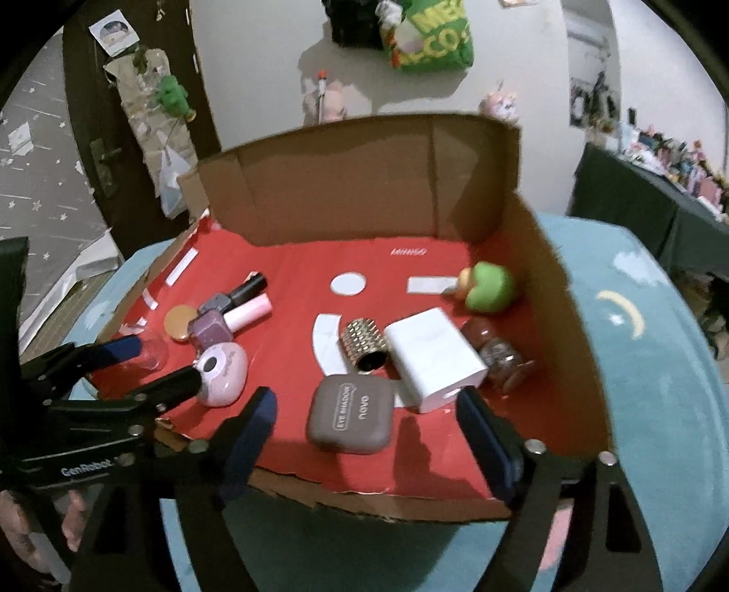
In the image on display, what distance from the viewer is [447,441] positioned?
0.485ft

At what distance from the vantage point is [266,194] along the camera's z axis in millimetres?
288

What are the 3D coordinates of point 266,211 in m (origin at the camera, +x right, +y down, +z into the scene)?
(-0.119, -0.126, 0.303)

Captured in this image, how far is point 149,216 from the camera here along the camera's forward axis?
865 millimetres

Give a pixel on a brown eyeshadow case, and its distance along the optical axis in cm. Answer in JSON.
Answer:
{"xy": [350, 419], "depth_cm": 14.8}

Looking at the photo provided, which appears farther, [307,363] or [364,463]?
[307,363]

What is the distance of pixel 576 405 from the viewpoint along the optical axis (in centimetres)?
9.9

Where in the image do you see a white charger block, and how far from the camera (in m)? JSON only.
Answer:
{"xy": [433, 360], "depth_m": 0.160}

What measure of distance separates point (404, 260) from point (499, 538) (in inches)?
9.84

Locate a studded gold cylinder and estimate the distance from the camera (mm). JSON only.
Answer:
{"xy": [364, 344], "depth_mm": 177}

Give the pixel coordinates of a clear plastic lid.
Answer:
(152,352)

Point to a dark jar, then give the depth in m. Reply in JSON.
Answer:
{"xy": [498, 360], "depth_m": 0.154}

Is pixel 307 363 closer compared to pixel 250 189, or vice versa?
pixel 307 363

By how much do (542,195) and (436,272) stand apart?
4.040 feet

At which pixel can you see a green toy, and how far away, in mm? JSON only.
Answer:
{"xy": [488, 286], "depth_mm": 190}

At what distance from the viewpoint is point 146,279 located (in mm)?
224

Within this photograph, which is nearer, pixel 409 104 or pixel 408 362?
pixel 408 362

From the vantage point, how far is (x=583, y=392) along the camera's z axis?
0.094 metres

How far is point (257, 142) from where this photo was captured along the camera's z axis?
9.50 inches

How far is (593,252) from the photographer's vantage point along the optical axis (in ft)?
0.845

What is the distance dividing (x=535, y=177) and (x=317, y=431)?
137.4cm

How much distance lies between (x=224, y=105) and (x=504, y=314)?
1.612m

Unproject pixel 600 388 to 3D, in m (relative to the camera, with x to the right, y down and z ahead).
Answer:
(0.096, 0.030, 0.081)
